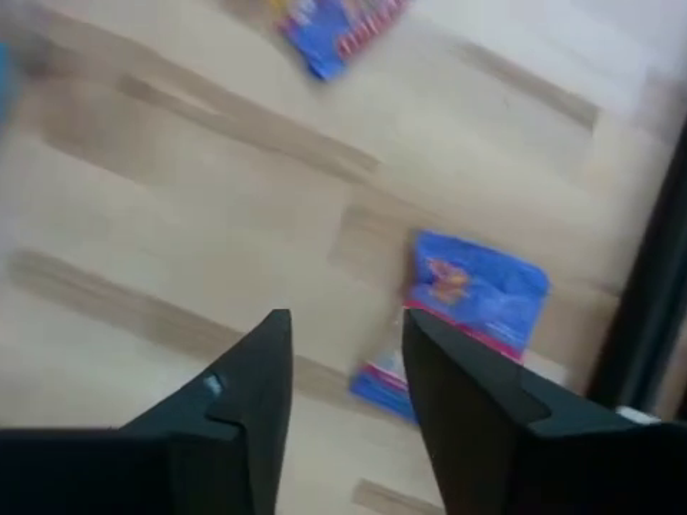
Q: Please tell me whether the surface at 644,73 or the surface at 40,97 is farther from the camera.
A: the surface at 644,73
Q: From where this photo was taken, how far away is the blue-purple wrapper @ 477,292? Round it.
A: 9 in
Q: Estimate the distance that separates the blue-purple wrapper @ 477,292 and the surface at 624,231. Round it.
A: 4 in
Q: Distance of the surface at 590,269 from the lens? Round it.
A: 10 in
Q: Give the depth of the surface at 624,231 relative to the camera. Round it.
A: 10 in
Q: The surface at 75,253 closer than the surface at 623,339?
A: yes
